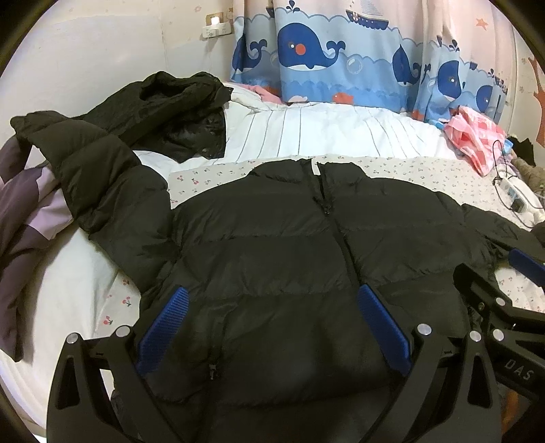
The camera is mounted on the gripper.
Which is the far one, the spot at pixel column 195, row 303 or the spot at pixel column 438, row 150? Looks like the spot at pixel column 438, row 150.
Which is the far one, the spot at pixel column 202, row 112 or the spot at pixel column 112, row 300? Looks like the spot at pixel column 202, row 112.
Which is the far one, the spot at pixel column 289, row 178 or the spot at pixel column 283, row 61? Looks like the spot at pixel column 283, row 61.
